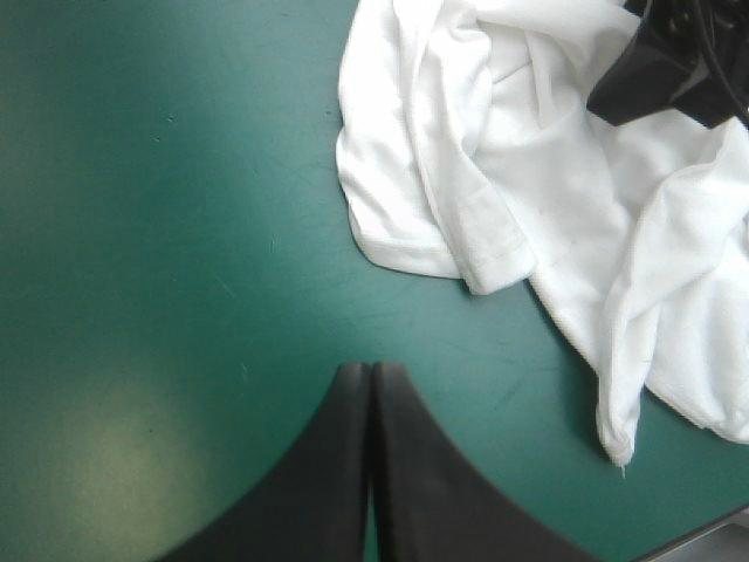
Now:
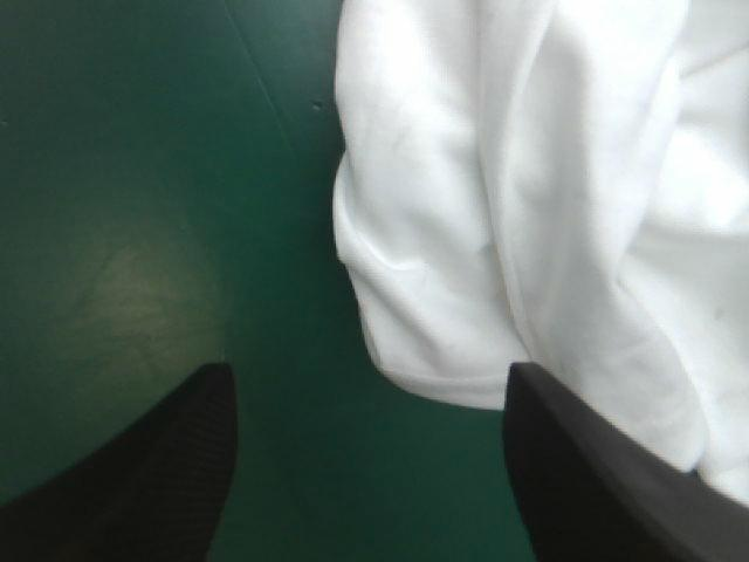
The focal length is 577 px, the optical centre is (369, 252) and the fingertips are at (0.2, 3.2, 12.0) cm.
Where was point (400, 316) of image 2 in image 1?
[370, 202]
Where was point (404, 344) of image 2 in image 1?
[372, 218]
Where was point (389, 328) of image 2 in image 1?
[364, 210]
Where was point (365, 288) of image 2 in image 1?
[351, 190]
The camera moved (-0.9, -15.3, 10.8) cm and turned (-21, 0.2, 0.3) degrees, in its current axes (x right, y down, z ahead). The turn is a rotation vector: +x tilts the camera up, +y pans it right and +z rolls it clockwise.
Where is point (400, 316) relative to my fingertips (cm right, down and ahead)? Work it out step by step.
Match in image 1: (370, 202)
Lens distortion: small
Corrected for the turn = (370, 202) rotated by (21, -0.2, -0.3) degrees = (367, -29)
Shift in y = -29 - 316 = -345 px
Pixels from centre = -29 - 252 = -281 px
Depth = (focal length * move down - pixels from centre * move ahead) / shift = (577 * (-15.3) - (-281) * 10.8) / (-345) = (-8828.1 - (-3034.8)) / (-345) = -5793.3 / (-345) = 16.8 cm
Right of the camera = (x - centre x) * depth / focal length = (400 - 369) * 16.8 / 577 = 0.9 cm
Down from the camera = (y - centre y) * depth / focal length = (316 - 252) * 16.8 / 577 = 1.9 cm
From the fingertips = (right, down, depth) - fingertips = (0.9, 1.9, 16.8) - (0.2, 3.2, 12.0) = (0.7, -1.3, 4.8) cm
Would closing now pinch that exact spot? no
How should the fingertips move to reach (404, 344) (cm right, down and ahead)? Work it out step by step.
Match in image 1: (372, 218)
Lens distortion: small
Corrected for the turn = (372, 218) rotated by (21, -0.2, -0.3) degrees = (369, -9)
Shift in y = -9 - 344 = -353 px
Pixels from centre = -9 - 252 = -261 px
Depth = (focal length * move down - pixels from centre * move ahead) / shift = (577 * (-15.3) - (-261) * 10.8) / (-353) = (-8828.1 - (-2818.8)) / (-353) = -6009.3 / (-353) = 17.0 cm
Right of the camera = (x - centre x) * depth / focal length = (404 - 369) * 17.0 / 577 = 1.0 cm
Down from the camera = (y - centre y) * depth / focal length = (344 - 252) * 17.0 / 577 = 2.7 cm
From the fingertips = (right, down, depth) - fingertips = (1.0, 2.7, 17.0) - (0.2, 3.2, 12.0) = (0.8, -0.5, 5.0) cm
Would closing now pinch that exact spot? no
